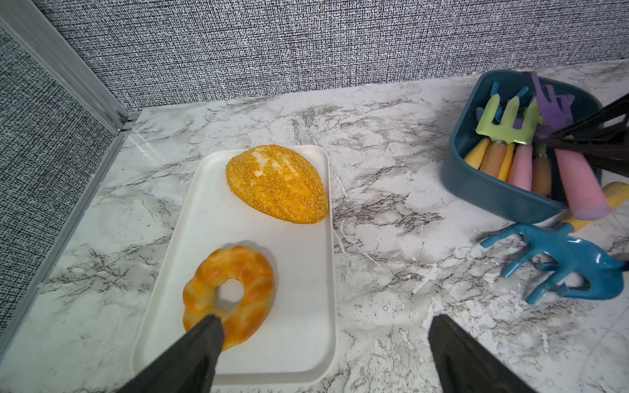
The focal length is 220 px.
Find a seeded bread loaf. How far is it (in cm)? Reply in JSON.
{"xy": [276, 184], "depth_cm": 28.3}
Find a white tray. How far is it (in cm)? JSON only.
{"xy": [307, 271], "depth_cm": 27.3}
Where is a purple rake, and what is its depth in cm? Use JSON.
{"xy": [552, 108], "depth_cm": 30.6}
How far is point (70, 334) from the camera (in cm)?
25.5
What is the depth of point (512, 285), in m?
0.256
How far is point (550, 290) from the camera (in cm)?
25.1
